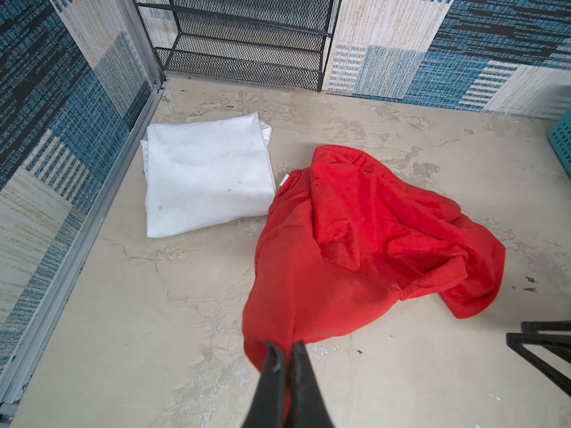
distance the folded white t-shirt @ column 208, row 177 and pixel column 488, row 319

around 511 mm

What's the depth of the folded white t-shirt @ column 208, row 177 in this frame?

around 431 mm

Estimate depth: pixel column 396, row 387.

around 338 mm

For pixel column 424, row 32 and pixel column 154, row 255, how much farther from the camera is the first?

around 94 mm

Can you tell how far pixel column 390, row 194 is from the camera?

around 402 mm

If I'm looking through this camera, how far away is pixel column 488, row 319?

around 384 mm

Camera distance of pixel column 88, row 310?

around 356 mm

